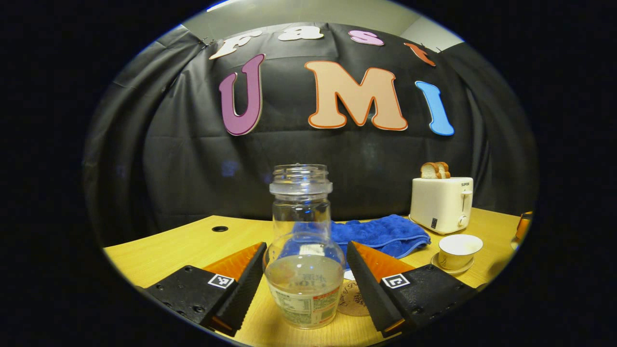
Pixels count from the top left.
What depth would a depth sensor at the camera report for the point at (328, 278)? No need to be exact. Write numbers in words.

Eighty-six millimetres.

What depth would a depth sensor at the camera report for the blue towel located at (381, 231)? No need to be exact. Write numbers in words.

Three hundred nine millimetres.

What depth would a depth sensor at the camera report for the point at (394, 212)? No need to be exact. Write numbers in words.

Four hundred sixty-six millimetres.

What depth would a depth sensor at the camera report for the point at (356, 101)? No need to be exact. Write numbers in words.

Four hundred nineteen millimetres.

